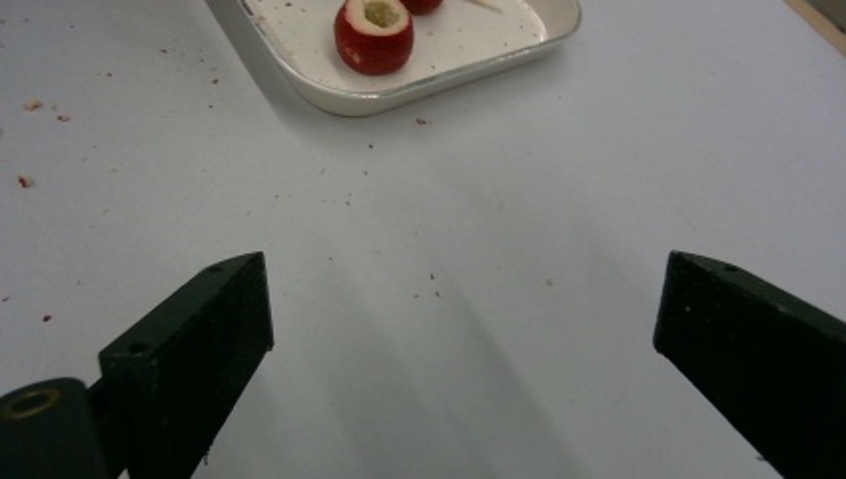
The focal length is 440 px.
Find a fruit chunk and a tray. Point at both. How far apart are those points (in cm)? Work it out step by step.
Fruit chunk: pixel (374, 26), depth ~ 15.9 cm
Tray: pixel (479, 36), depth ~ 20.2 cm
Gap across the image ~ 4.7 cm
Depth gap = 20.2 - 15.9 = 4.3 cm
Distance = sqrt(gap across the image**2 + depth gap**2) = sqrt(4.7**2 + 4.3**2) = 6.4 cm
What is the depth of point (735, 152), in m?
0.219
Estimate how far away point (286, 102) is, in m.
0.161
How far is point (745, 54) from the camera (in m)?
0.265
